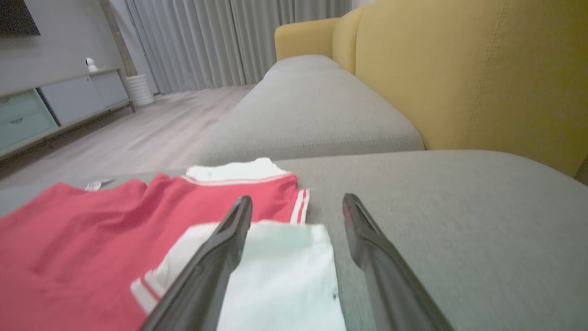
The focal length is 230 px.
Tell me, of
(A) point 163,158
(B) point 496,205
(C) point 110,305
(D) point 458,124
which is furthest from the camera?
(A) point 163,158

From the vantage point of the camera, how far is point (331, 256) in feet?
0.604

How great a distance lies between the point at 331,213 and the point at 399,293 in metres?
0.168

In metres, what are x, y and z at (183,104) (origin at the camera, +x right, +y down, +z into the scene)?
(-1.323, -0.947, 2.672)

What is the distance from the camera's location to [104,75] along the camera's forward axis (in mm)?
2190

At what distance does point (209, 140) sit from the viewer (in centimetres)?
57.5

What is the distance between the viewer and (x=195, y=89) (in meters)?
3.486

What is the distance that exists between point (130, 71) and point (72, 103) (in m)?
1.158

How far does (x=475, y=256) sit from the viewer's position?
0.578 ft

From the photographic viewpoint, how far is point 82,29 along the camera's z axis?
2279 millimetres

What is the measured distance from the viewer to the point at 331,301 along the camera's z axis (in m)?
0.153

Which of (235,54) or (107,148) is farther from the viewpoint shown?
(235,54)

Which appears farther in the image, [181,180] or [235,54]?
[235,54]

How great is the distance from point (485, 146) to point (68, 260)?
0.637 m

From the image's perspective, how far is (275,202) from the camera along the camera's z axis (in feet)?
0.785

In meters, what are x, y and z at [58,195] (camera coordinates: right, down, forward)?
(-0.341, 0.016, 0.313)

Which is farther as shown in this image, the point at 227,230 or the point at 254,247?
the point at 254,247

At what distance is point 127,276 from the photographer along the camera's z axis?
0.179 metres

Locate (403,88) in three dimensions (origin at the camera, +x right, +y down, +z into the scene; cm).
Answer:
(31.8, -28.1, 65.6)

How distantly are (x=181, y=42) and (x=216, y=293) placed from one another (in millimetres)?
4022

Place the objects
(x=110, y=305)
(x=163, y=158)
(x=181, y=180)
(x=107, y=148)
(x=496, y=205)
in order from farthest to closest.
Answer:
1. (x=107, y=148)
2. (x=163, y=158)
3. (x=181, y=180)
4. (x=496, y=205)
5. (x=110, y=305)

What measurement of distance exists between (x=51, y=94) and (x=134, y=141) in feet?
2.594

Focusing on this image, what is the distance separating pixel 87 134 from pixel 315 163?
264.5 cm
